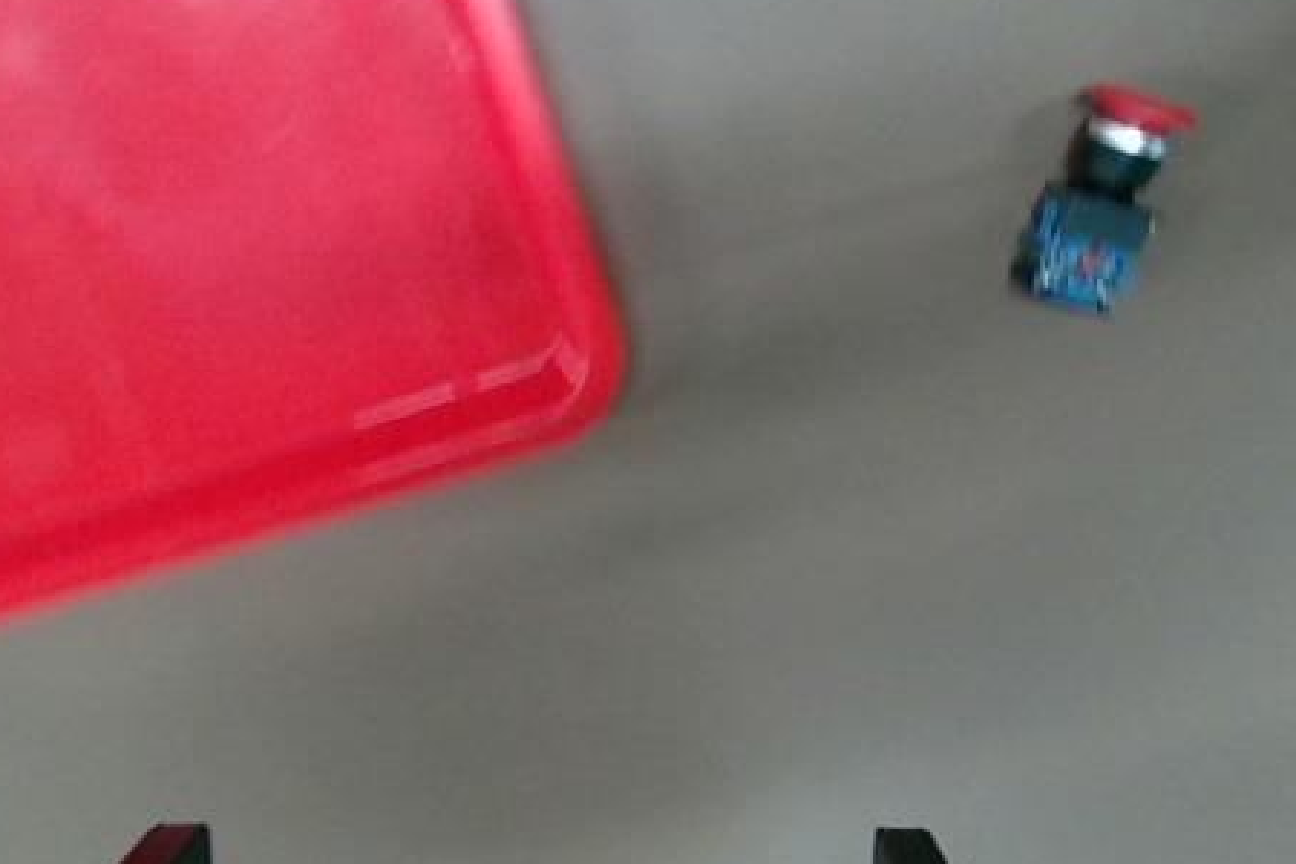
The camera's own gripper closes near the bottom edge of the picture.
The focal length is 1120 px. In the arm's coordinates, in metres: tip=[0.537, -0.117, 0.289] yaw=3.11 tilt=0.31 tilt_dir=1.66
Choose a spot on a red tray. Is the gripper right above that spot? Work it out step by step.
Red tray: pixel (136, 228)
Where the gripper would land: (558, 317)
Offset right in the picture ~ -0.156 m
Offset up in the picture ~ 0.034 m
Picture right, in the arm's axes = (cos(yaw), sin(yaw)) = (cos(3.11), sin(3.11)) = (-1.000, 0.032)
Picture up, in the arm's axes = (-sin(yaw), cos(yaw)) = (-0.032, -1.000)
Move = offset right * picture right + offset up * picture up = -0.156 * (-1.000, 0.032) + 0.034 * (-0.032, -1.000) = (0.155, -0.039) m
Goal = tip + move = (0.537, -0.117) + (0.155, -0.039) = (0.692, -0.156) m
Distance to move = sqrt(0.155**2 + (-0.039)**2) = 0.160 m
Lined up (within 0.02 m)? 0.160 >= 0.02, so no
